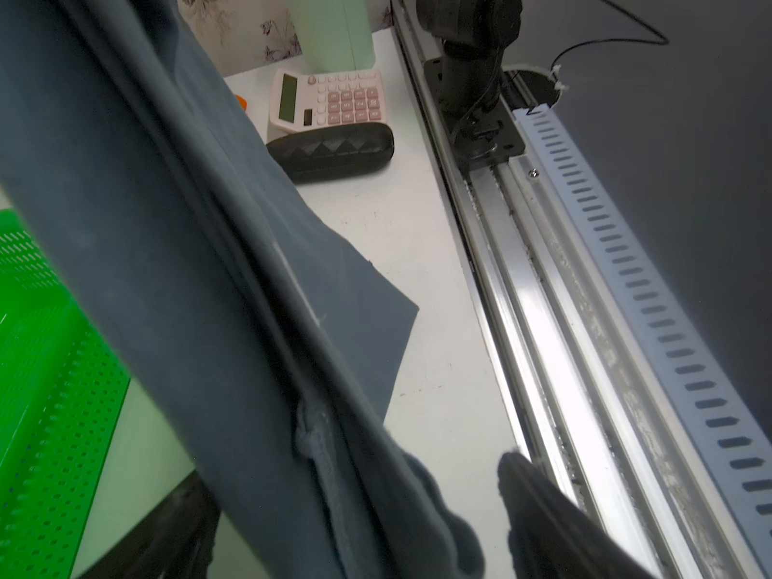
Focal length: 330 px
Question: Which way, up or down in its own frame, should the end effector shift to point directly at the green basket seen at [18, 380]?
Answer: down

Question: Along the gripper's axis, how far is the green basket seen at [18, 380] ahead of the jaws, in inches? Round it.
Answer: 7

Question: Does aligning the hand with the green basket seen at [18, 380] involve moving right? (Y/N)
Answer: N

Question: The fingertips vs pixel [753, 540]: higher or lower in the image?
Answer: higher

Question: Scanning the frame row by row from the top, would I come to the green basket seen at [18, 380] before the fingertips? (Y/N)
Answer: Y

